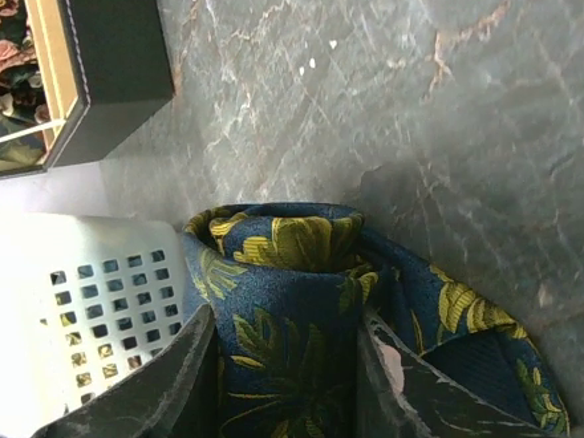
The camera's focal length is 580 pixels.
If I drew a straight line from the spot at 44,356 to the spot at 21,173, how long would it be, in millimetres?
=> roughly 283 millimetres
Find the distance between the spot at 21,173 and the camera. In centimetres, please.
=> roughly 50.3 centimetres
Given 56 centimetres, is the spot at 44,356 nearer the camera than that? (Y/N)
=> Y
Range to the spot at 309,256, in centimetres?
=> roughly 14.2 centimetres
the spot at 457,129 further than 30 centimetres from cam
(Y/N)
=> N
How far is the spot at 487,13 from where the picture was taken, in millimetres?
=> roughly 123 millimetres
